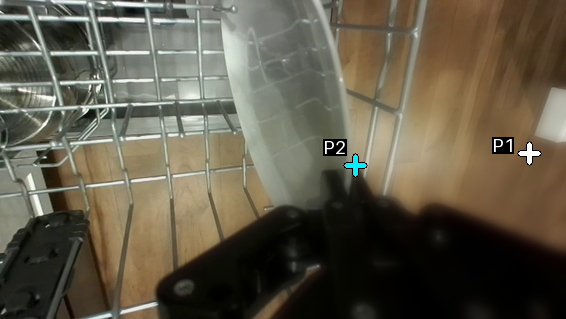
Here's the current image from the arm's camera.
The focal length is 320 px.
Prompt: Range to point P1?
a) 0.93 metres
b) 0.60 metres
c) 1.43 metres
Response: c

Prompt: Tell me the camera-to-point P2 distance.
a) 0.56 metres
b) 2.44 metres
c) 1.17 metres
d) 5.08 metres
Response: c

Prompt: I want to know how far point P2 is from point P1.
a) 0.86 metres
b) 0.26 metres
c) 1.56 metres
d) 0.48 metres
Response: a

